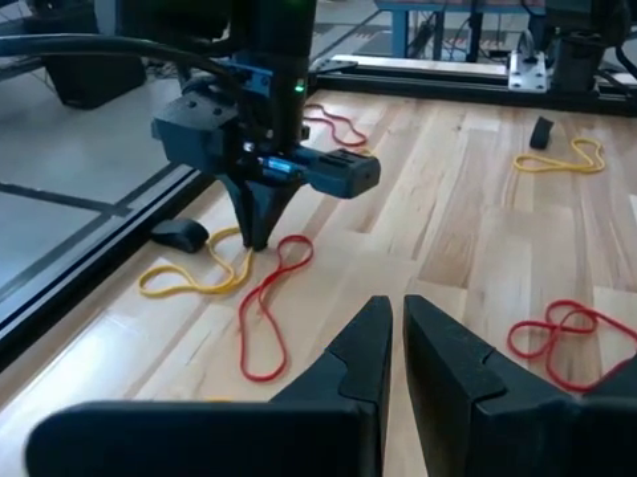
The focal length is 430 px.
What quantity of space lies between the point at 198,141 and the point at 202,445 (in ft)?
0.86

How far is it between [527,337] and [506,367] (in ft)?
0.78

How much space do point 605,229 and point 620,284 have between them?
0.07 metres

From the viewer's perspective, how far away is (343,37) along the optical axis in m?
4.12

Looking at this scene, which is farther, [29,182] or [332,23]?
[332,23]

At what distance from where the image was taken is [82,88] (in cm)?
309.4

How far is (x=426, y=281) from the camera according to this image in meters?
0.32

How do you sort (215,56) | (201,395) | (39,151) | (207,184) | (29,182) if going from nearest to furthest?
(201,395)
(215,56)
(207,184)
(29,182)
(39,151)

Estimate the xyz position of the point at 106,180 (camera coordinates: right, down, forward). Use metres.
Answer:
(-1.093, -0.300, 2.348)

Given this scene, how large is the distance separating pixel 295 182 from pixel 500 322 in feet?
0.58

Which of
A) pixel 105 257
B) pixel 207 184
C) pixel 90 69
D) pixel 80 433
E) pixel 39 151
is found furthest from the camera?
pixel 90 69

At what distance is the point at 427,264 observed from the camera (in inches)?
13.21

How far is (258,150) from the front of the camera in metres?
0.31

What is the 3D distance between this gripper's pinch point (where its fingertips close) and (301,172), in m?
0.21

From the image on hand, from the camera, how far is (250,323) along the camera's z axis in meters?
0.30

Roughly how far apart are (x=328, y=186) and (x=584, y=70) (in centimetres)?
44.5

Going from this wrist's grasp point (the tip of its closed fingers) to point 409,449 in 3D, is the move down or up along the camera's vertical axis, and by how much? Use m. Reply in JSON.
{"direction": "down", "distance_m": 0.092}

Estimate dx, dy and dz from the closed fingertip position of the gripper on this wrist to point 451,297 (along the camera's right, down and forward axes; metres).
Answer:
(0.076, 0.023, 0.198)

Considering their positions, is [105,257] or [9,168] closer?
[105,257]

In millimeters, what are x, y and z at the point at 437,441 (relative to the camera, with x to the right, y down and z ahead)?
(21, 36, 74)

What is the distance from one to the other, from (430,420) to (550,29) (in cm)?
66.1

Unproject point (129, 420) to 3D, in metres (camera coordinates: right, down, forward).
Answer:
(-0.015, 0.015, 0.036)

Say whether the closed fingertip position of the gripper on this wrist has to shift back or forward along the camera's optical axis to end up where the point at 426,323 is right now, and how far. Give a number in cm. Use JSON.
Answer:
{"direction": "back", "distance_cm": 2.3}

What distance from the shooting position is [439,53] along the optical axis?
2583 mm

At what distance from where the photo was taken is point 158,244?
38.6 cm

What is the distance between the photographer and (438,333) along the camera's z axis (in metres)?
0.08

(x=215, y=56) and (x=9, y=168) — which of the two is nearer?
(x=215, y=56)
